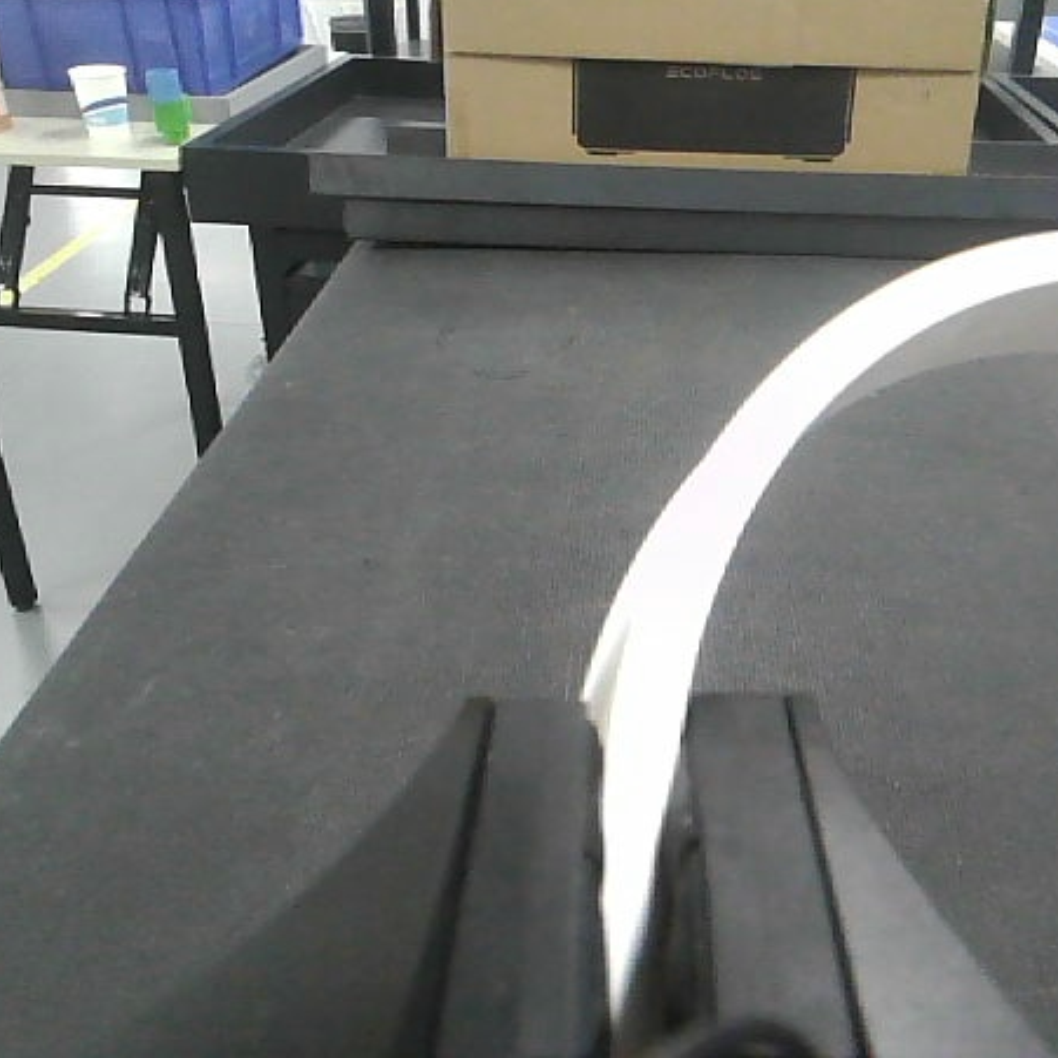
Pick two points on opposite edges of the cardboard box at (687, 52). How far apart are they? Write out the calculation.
Actual size ≈ 44.7 cm
Opposite edges: (446, 52), (981, 52)
Size in pixels = 981 - 446 = 535 px
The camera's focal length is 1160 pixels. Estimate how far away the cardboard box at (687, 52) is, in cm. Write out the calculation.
Depth = focal length · actual size / size in pixels = 1160 · 44.7 / 535 = 96.9 cm
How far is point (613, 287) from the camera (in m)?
0.976
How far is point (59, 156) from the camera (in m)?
1.466
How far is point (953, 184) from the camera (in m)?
1.012
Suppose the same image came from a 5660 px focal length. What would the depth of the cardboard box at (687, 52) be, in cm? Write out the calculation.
Depth = focal length · actual size / size in pixels = 5660 · 44.7 / 535 = 472.9 cm
